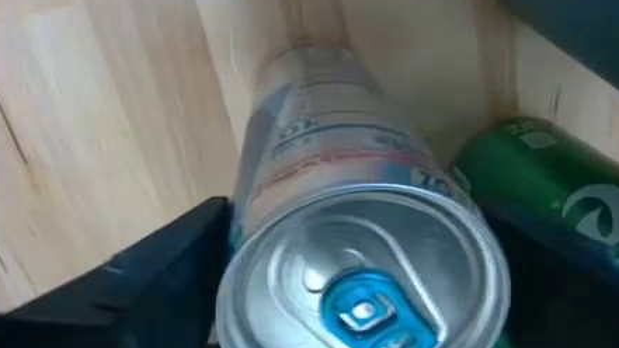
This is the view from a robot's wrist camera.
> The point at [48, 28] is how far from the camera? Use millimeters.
182 millimeters
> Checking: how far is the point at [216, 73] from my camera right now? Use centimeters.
19.3 centimeters
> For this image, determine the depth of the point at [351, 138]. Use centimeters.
9.0 centimeters
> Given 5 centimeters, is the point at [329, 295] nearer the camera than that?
no
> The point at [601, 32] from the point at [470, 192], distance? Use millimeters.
93 millimeters
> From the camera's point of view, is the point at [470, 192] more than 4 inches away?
yes
